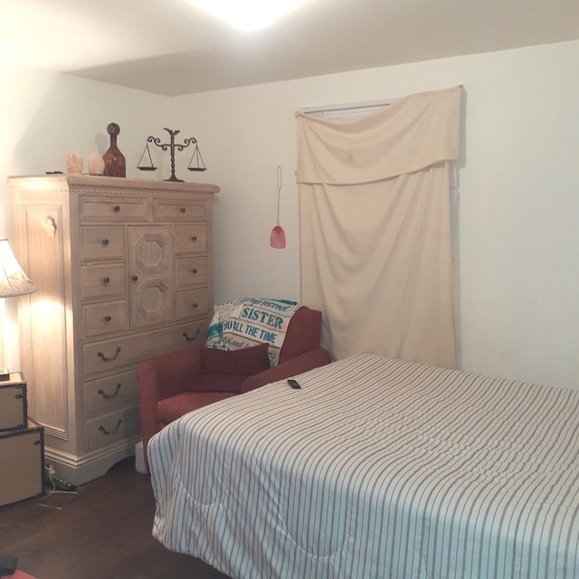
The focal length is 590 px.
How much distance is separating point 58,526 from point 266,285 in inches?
77.9

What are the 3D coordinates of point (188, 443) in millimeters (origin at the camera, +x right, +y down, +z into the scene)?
(-394, 603, 2320)

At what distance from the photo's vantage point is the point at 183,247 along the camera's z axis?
3873mm

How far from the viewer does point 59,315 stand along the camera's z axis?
3275mm

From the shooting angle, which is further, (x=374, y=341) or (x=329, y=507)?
(x=374, y=341)

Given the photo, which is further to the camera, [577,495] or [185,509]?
[185,509]

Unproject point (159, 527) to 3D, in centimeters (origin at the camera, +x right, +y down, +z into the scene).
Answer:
(-53, 97, 241)

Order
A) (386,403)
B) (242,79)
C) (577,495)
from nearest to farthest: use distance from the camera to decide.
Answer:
(577,495)
(386,403)
(242,79)

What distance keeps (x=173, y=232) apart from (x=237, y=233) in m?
0.59

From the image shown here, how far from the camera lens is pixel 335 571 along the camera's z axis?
1.89 m

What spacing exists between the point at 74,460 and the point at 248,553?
1.58m

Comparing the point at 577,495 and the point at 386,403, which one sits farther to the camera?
the point at 386,403

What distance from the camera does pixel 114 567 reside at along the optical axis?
8.34 ft

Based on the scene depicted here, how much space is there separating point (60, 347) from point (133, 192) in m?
0.98

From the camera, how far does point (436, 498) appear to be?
5.76 feet

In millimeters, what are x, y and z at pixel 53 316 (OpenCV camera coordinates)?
(-1314, 149, 3309)

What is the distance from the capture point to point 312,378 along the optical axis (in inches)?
115

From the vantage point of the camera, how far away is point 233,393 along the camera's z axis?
326cm

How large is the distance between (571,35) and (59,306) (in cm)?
296

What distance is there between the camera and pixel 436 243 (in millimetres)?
3348

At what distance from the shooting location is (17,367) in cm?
357

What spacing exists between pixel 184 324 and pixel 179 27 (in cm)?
186

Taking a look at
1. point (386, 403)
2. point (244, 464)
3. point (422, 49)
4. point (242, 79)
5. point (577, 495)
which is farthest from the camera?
point (242, 79)
